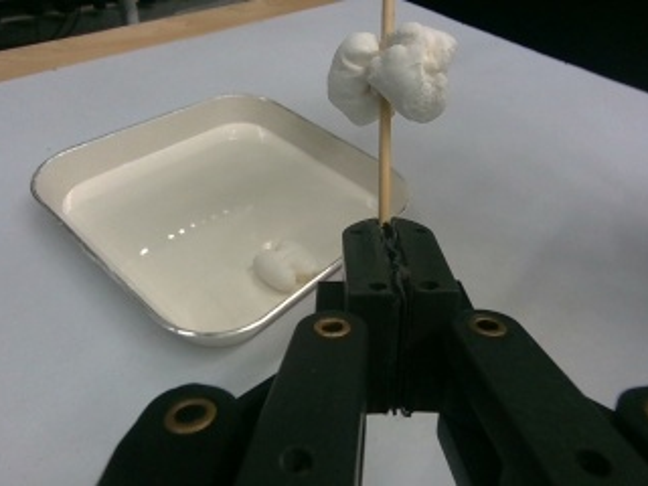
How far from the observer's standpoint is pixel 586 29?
56.7cm

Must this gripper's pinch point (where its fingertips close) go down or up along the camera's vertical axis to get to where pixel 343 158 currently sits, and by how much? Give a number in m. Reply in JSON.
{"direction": "up", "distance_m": 0.058}

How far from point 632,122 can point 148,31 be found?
0.459 metres

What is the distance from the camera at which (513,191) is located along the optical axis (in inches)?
11.05

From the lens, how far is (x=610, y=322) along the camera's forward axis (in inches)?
8.33

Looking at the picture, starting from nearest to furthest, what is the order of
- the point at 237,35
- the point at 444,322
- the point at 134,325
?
the point at 444,322
the point at 134,325
the point at 237,35

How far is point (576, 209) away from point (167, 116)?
262mm

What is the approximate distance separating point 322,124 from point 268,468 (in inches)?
11.39

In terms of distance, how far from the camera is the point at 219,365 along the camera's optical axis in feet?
0.582

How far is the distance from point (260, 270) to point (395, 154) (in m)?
0.141

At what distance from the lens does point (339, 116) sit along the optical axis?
0.325 meters

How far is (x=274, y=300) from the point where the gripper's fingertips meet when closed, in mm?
96

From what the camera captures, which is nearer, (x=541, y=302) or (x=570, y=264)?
(x=541, y=302)

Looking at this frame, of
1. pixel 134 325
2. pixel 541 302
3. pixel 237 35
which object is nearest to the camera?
pixel 134 325

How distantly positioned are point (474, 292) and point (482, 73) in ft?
0.905

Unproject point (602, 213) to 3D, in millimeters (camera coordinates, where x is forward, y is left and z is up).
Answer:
(274, -179, 19)

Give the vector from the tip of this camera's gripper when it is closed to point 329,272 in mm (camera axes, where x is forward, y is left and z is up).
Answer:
(92, 12, -6)

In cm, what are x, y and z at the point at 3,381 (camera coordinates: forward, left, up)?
(16.5, 11.8, -5.1)

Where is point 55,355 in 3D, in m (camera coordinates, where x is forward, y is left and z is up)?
(0.174, 0.104, -0.044)

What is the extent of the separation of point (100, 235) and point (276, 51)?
25.2cm

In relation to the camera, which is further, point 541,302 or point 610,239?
point 610,239

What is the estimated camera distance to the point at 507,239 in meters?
0.247

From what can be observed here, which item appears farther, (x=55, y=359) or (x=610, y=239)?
(x=610, y=239)

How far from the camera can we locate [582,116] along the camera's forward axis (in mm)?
370

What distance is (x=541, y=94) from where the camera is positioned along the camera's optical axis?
15.40 inches

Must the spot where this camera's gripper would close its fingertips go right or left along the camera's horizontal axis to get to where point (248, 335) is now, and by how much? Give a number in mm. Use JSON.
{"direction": "left", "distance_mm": 45}

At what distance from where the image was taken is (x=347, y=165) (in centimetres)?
26.5
